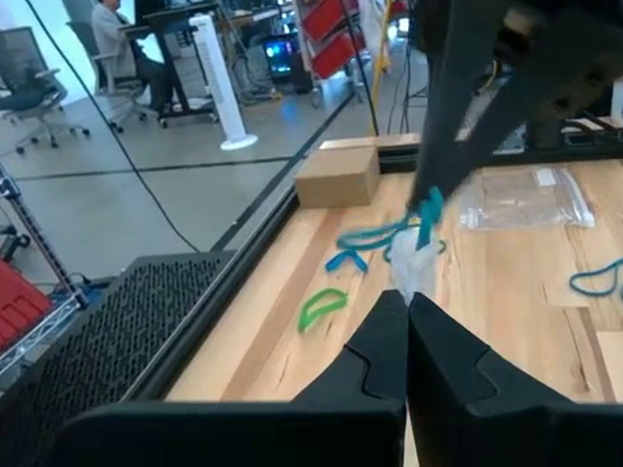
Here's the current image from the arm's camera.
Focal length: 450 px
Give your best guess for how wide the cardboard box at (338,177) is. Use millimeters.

121 millimeters.

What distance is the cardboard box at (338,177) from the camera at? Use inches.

24.5 inches.

